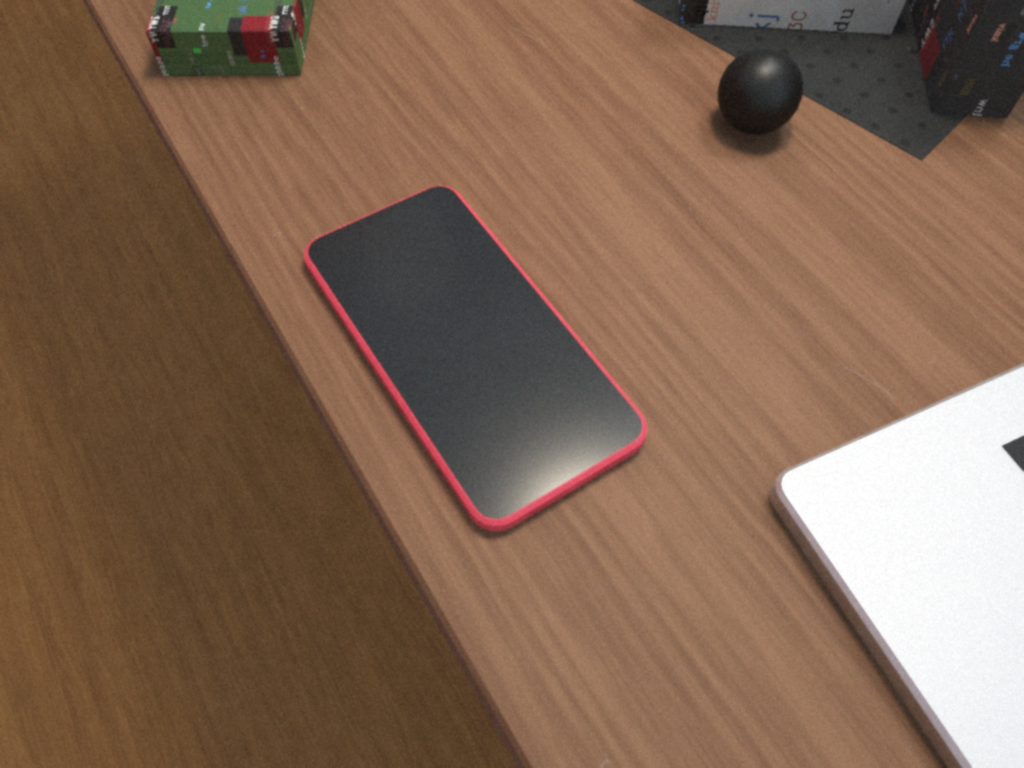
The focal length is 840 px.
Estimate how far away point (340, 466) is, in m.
1.186
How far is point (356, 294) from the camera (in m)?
0.354
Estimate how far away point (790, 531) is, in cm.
30.6
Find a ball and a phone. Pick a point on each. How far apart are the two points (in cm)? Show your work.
Ball: pixel (760, 90), depth ≈ 38.8 cm
Phone: pixel (474, 356), depth ≈ 33.8 cm
Offset across the image ≈ 18.0 cm
Depth offset = 38.8 - 33.8 = 5.0 cm
Total distance = √(offset across the image² + depth offset²) = √(18.0² + 5.0²) = 18.7 cm
